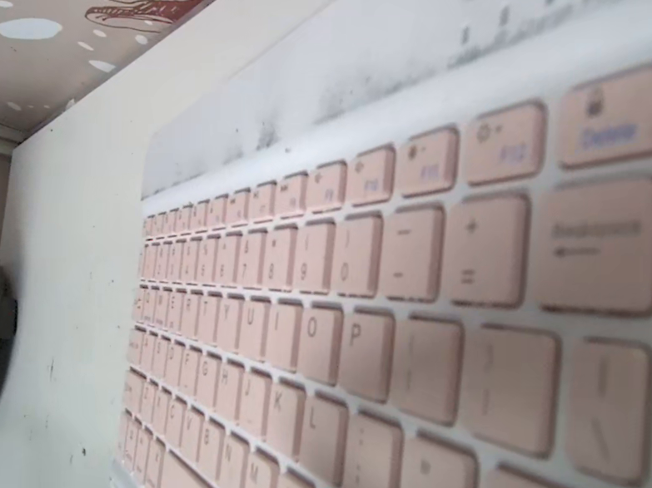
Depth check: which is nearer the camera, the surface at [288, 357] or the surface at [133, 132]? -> The surface at [288, 357]
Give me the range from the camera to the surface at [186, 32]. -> 14.0 inches
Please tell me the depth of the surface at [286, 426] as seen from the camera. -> 4.7 inches
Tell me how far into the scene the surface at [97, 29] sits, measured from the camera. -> 17.9 inches
